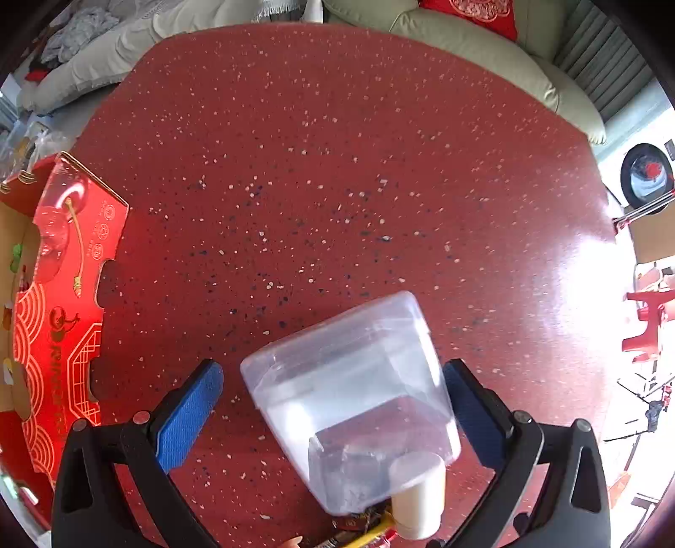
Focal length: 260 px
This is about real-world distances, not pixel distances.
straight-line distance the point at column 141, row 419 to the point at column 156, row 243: 6.2 in
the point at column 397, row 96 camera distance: 9.3 in
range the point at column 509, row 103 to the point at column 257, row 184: 17.0 in
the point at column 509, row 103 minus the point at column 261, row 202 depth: 3.3 in
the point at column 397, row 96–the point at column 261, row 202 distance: 8.2 in
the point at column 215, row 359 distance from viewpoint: 6.6 in
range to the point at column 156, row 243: 6.8 in
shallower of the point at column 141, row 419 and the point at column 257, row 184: the point at column 141, row 419
